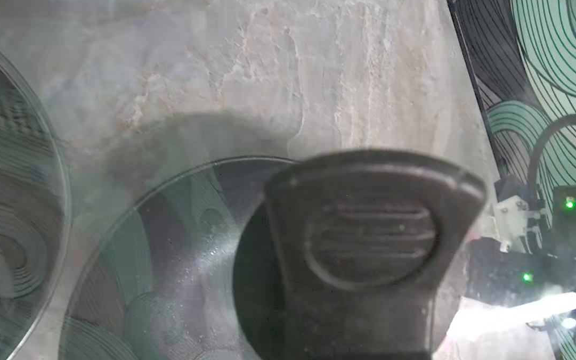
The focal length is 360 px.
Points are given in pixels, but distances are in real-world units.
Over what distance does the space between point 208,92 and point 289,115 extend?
0.09 meters

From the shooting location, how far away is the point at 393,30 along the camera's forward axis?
56.6cm

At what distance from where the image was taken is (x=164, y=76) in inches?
17.37

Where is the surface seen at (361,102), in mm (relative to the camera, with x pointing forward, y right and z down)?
(509, 105, -99)

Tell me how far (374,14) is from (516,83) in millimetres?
280

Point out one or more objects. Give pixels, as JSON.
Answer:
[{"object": "glass", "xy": [192, 74]}]

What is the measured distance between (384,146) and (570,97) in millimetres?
330

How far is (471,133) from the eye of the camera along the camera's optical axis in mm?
569

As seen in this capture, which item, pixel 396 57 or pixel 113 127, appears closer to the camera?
pixel 113 127

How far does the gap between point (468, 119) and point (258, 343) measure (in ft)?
1.95

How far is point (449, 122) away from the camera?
556mm

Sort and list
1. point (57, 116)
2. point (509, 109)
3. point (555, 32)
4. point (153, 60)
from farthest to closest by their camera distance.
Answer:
point (509, 109) → point (555, 32) → point (153, 60) → point (57, 116)

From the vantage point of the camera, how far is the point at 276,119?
464 mm

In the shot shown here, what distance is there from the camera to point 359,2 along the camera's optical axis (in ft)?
1.83

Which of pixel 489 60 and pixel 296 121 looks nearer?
pixel 296 121

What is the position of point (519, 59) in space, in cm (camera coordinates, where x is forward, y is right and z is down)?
(58.6, 40.0, -19.8)

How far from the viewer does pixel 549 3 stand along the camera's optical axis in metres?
0.53

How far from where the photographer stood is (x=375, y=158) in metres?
0.06
